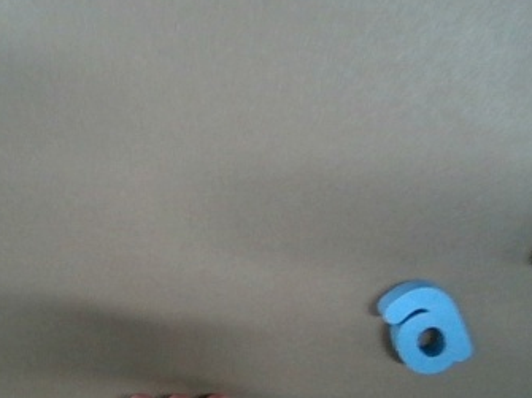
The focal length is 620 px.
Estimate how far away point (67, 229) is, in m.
0.205
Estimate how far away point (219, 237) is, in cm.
20.7
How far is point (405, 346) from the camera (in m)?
0.212
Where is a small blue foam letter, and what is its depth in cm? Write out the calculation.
Location: (431, 340)
Opposite edges: (393, 341), (458, 309)
Span in pixels = √((458 - 393)² + (341 - 309)²) = 72 px
Actual span ≈ 2.5 cm
Distance = focal length × actual span / span in pixels = 620 × 2.5 / 72 = 21.5 cm
